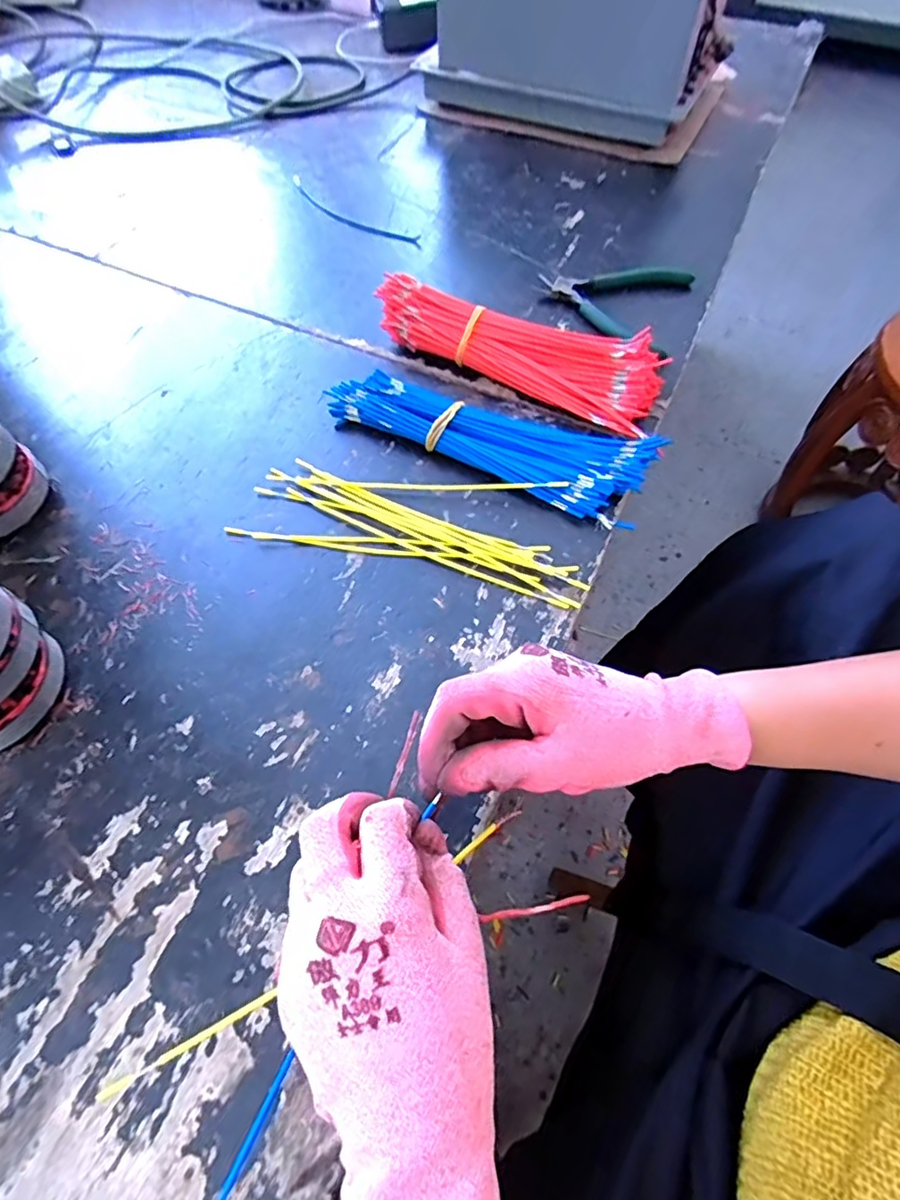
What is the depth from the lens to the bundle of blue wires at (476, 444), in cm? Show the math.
Edges: (326, 402), (645, 477)
Actual size across the line of sight ~ 26.3 cm
Size in the image = sqrt((645 - 326)**2 + (477 - 402)**2) = 328 px
Focal length ~ 580 px
Depth = focal length * actual size / size in the image = 580 * 26.3 / 328 = 46.5 cm
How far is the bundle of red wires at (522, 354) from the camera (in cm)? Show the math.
Edges: (375, 294), (660, 390)
Actual size across the line of sight ~ 25.7 cm
Size in the image = sqrt((660 - 375)**2 + (390 - 294)**2) = 301 px
Depth = focal length * actual size / size in the image = 580 * 25.7 / 301 = 49.5 cm
